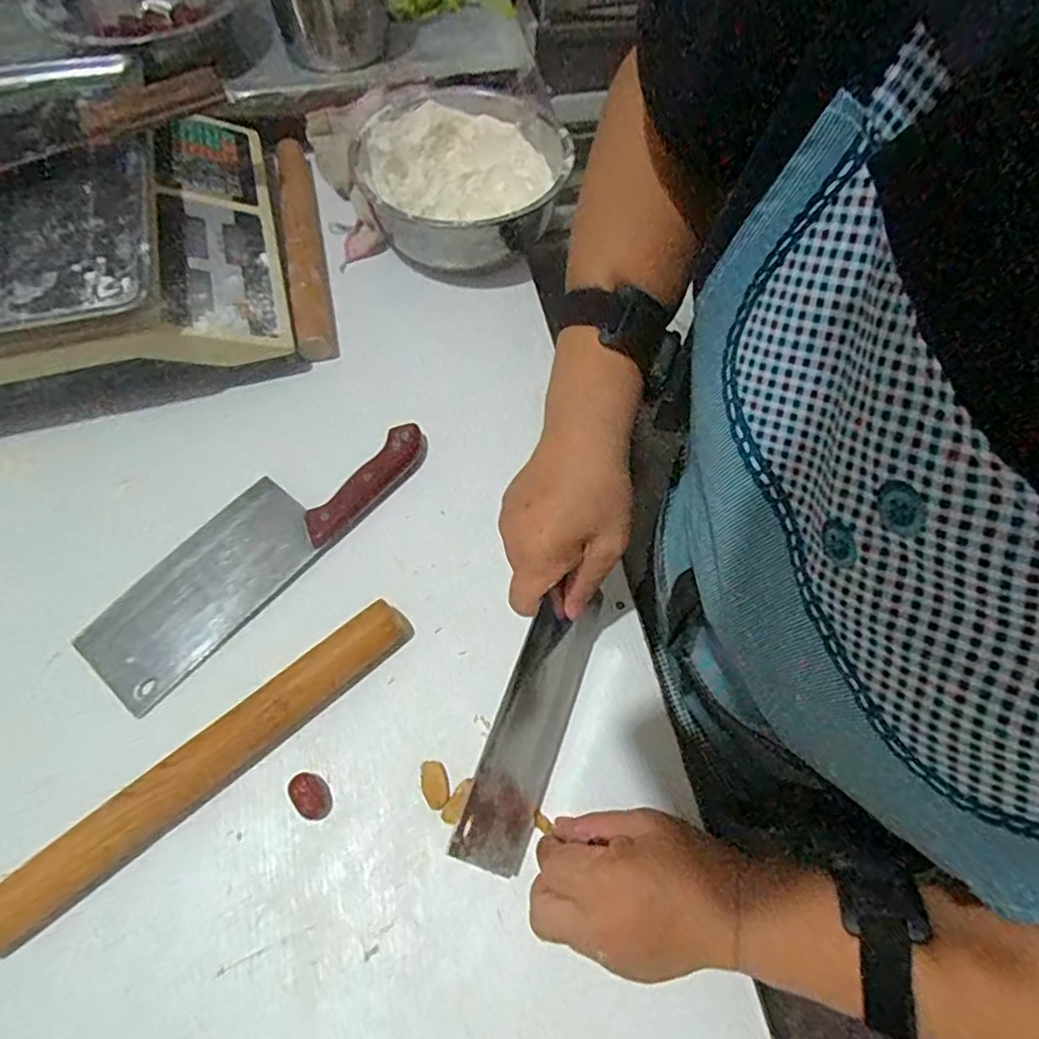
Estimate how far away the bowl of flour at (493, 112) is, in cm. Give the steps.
Endpoints: (351, 162), (575, 162)
Physical span ≈ 21.8 cm
Span in the image = 575 - 351 = 224 px
Focal length ≈ 640 px
Depth = focal length · physical span / span in the image = 640 · 21.8 / 224 = 62.3 cm
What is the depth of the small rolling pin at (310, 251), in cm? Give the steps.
Endpoints: (286, 139), (319, 362)
Physical span ≈ 22.5 cm
Span in the image = √((319 - 286)² + (362 - 139)²) = 225 px
Depth = focal length · physical span / span in the image = 640 · 22.5 / 225 = 64.0 cm
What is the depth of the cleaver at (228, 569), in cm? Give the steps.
Endpoints: (109, 689), (404, 424)
Physical span ≈ 30.1 cm
Span in the image = √((404 - 109)² + (689 - 424)²) = 397 px
Depth = focal length · physical span / span in the image = 640 · 30.1 / 397 = 48.5 cm
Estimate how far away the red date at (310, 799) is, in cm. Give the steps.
Endpoints: (310, 772), (310, 821)
Physical span ≈ 3.1 cm
Span in the image = 821 - 772 = 49 px
Depth = focal length · physical span / span in the image = 640 · 3.1 / 49 = 40.5 cm
